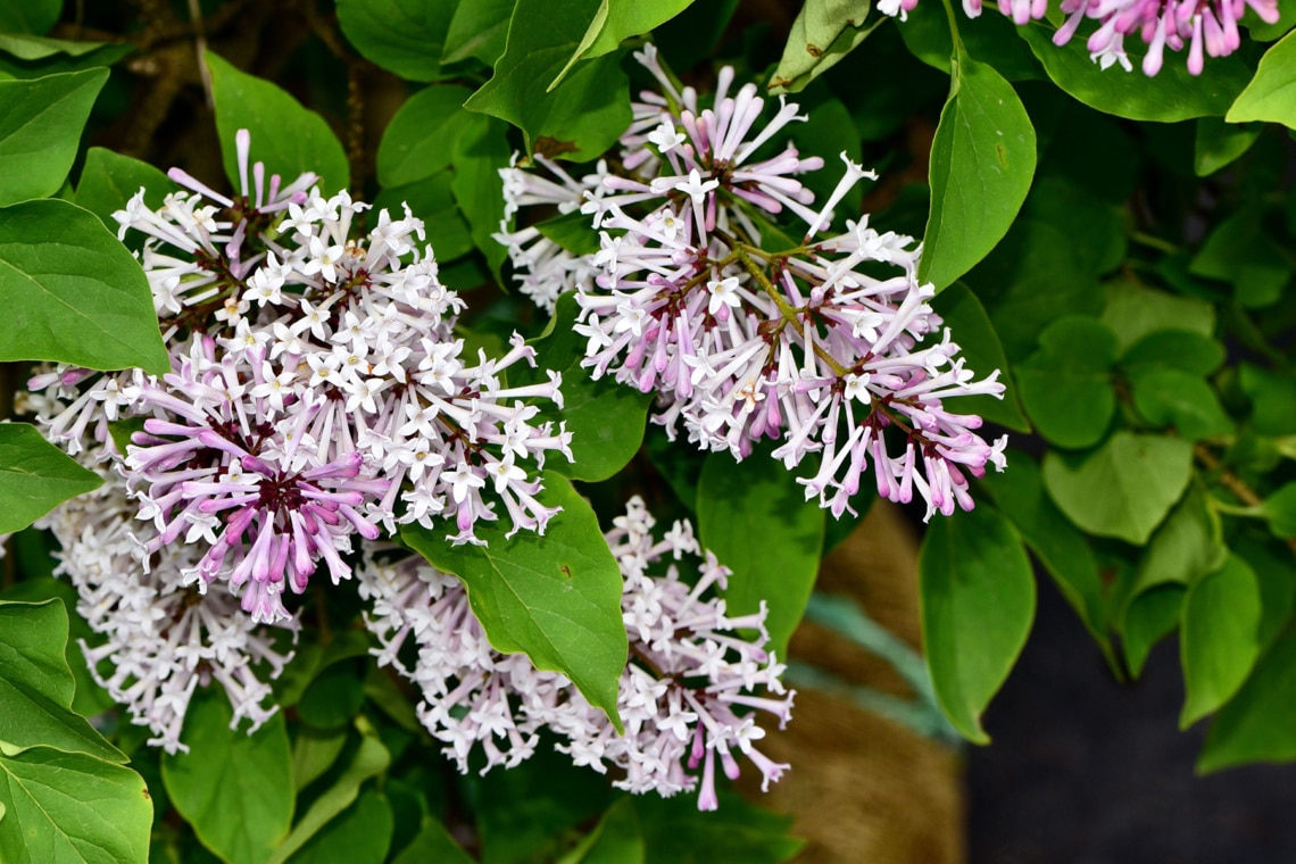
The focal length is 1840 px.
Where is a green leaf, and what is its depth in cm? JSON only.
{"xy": [546, 592], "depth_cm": 40.9}
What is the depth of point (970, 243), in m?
0.391
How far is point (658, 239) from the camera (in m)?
0.390
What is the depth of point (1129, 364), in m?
0.507
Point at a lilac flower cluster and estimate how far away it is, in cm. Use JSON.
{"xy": [304, 393], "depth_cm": 37.8}
